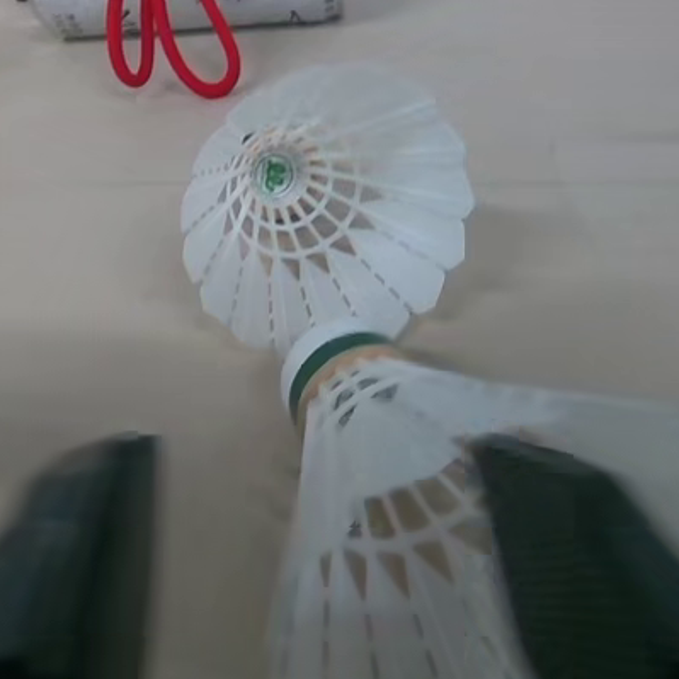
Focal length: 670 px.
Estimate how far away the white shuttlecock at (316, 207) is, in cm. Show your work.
Actual size: about 7.4 cm
Endpoints: (184, 229), (468, 182)
Size in pixels = sqrt((468 - 184)^2 + (229 - 182)^2) = 288 px
Distance from the camera = focal length * actual size / size in pixels = 670 * 7.4 / 288 = 17.2 cm
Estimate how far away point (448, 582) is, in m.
0.102
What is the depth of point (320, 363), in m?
0.142
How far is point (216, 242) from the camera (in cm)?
17.4
